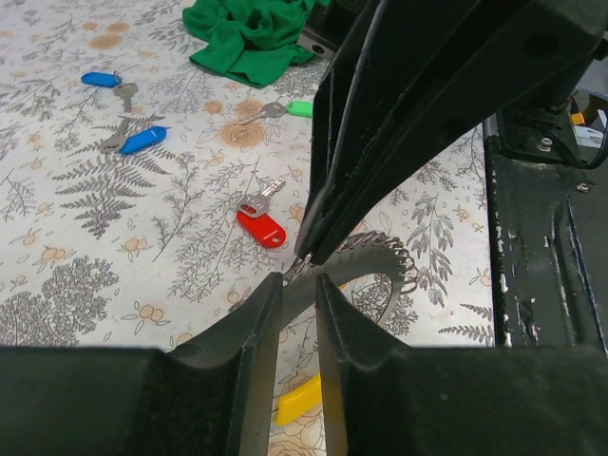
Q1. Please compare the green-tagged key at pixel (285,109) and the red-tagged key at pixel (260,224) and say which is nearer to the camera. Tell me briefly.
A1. The red-tagged key, I think.

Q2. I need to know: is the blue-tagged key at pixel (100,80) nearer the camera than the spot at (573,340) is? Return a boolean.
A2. false

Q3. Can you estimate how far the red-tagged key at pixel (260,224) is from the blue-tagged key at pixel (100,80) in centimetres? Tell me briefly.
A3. Just about 27.9 cm.

